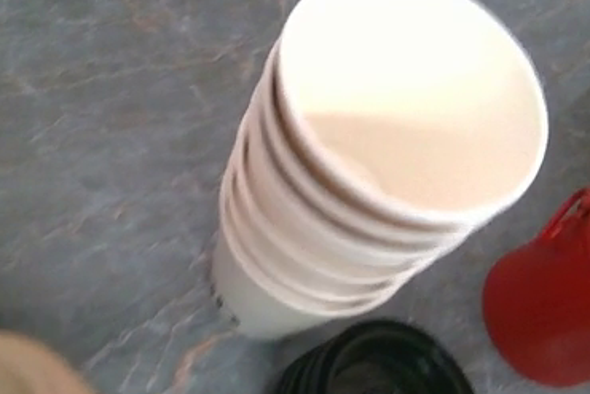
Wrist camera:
the top cup distance from lens: 22 centimetres
the top cup width: 9 centimetres
